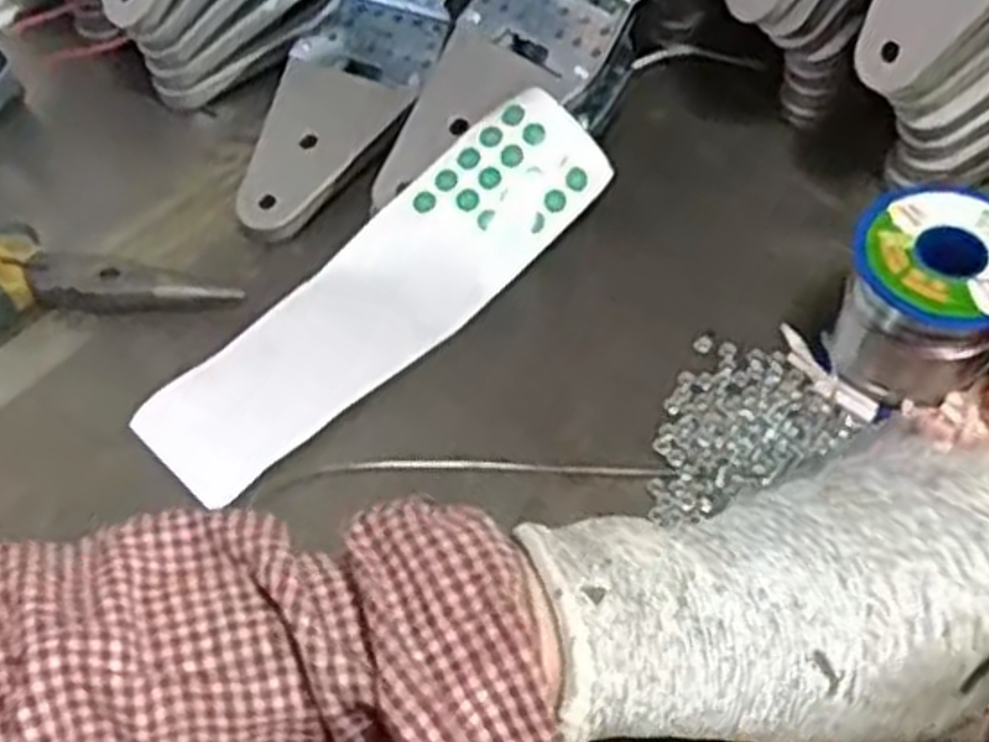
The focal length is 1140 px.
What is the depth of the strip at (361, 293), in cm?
46.8
